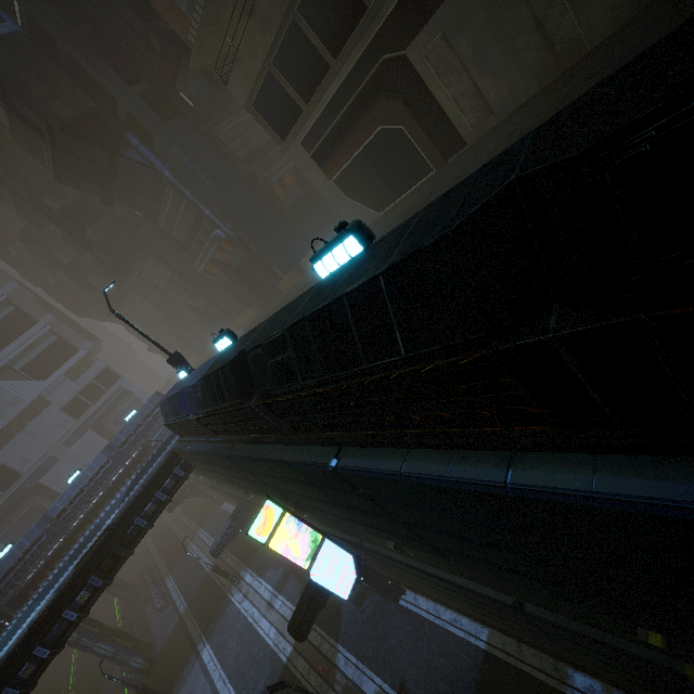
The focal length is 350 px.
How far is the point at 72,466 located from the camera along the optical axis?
4644cm

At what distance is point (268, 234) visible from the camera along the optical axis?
25672 mm

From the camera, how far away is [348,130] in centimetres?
1703

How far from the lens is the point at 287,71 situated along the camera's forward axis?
647 inches

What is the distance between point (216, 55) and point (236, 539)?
36.3 m

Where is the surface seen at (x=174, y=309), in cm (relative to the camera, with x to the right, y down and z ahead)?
(-2023, -438, 4059)

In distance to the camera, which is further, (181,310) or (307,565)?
(181,310)

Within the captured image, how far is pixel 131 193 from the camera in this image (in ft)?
89.6

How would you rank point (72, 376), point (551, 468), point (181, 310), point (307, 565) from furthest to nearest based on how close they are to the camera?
1. point (72, 376)
2. point (181, 310)
3. point (307, 565)
4. point (551, 468)

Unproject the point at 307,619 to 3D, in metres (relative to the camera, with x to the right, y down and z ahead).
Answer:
(-1.58, 10.86, 13.82)

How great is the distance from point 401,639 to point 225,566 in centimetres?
2096

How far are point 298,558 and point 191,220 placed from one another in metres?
26.1

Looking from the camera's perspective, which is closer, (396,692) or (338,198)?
(396,692)

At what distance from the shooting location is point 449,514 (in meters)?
4.84

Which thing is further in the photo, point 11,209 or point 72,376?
point 72,376

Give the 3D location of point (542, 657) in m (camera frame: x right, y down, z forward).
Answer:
(6.54, 10.39, 11.60)

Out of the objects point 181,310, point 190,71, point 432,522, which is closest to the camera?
point 432,522

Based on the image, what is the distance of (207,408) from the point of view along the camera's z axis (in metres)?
9.84

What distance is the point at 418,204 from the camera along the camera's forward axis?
47.3 feet

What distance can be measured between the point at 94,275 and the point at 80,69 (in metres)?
25.9

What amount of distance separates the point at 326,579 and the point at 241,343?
9.28m

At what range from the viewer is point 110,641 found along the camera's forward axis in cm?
2647

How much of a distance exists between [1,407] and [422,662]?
5540 centimetres
